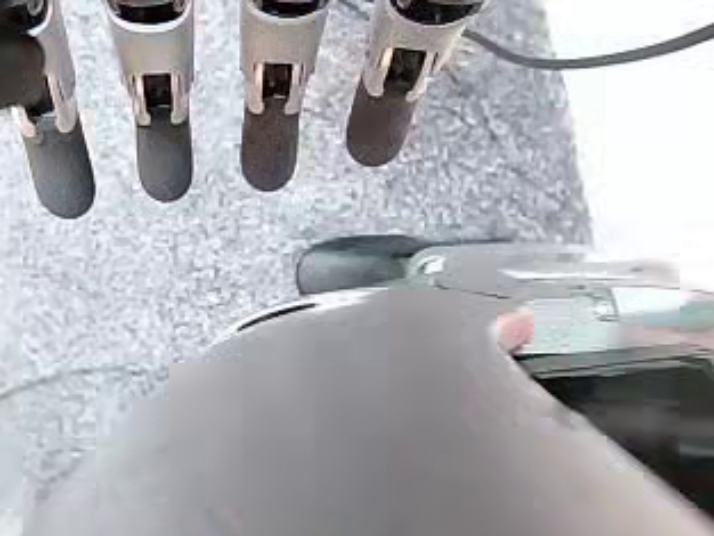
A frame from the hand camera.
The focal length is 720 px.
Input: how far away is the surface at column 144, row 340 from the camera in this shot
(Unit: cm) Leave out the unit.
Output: 74.9
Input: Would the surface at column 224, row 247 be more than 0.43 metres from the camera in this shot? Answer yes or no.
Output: yes
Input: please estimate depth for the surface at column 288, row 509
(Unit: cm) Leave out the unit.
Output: 12.9
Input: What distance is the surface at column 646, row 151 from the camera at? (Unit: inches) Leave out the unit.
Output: 25.8
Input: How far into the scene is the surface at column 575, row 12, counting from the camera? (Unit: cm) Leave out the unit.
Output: 67.5
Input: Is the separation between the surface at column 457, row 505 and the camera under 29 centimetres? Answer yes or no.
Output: yes
